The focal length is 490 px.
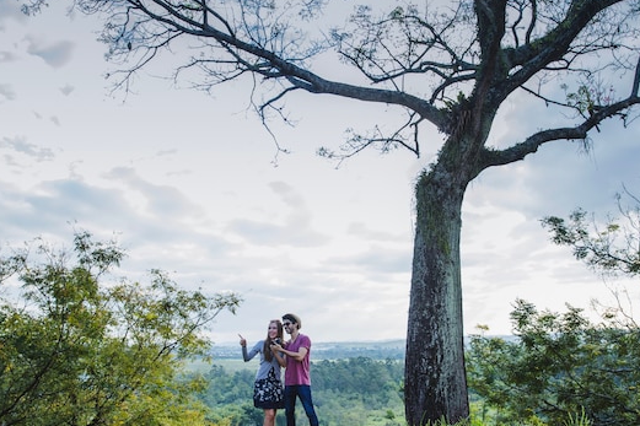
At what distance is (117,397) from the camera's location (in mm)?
12594

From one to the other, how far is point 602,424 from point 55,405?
12456 millimetres

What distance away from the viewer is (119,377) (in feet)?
41.9

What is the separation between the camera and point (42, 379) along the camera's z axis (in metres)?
10.8

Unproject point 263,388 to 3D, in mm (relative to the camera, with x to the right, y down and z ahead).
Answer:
(-665, 2067, 5668)

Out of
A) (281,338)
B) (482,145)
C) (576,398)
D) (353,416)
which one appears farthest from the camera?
(353,416)

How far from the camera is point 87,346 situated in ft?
38.7

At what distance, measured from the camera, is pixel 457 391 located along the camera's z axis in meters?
6.93

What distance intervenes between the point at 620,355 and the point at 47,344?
13.4 meters

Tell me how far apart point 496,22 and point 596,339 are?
8411 mm

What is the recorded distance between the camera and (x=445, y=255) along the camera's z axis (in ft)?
24.4

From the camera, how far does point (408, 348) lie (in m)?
7.28

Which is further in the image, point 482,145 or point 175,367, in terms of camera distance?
point 175,367

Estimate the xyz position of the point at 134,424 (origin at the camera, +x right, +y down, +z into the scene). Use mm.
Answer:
(-5142, 5859, 13258)

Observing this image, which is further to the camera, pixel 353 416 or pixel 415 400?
pixel 353 416

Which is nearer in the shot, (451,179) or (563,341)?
(451,179)

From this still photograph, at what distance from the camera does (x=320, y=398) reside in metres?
34.6

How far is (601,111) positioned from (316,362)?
34292 mm

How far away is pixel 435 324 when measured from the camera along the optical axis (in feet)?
23.3

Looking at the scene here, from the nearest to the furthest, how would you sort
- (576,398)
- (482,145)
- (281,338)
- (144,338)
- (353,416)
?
(281,338) → (482,145) → (576,398) → (144,338) → (353,416)

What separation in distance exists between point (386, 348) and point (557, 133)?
241 ft

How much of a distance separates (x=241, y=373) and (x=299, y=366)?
3944cm

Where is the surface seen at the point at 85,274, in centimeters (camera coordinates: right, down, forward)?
(-613, 161, 1260)
